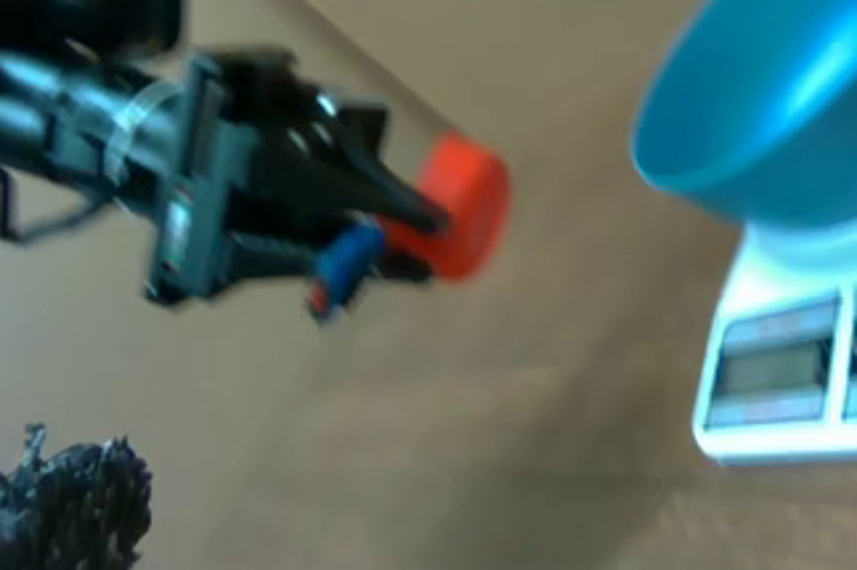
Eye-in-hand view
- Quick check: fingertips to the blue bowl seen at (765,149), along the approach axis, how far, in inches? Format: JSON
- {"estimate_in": 8.0}
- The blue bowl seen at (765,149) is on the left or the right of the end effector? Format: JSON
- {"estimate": "right"}
